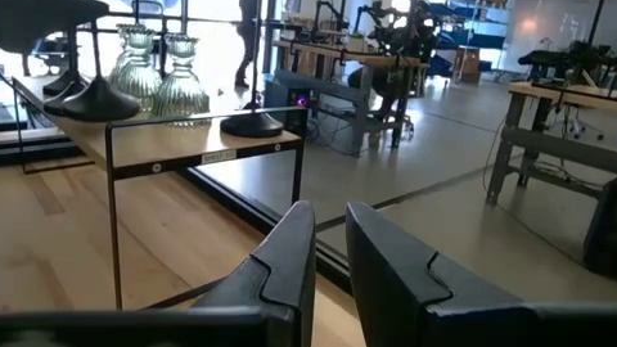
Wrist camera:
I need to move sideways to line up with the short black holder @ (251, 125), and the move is 0.06 m left.
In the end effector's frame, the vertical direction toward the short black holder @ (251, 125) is down.
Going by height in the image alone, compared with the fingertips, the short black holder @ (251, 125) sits higher.
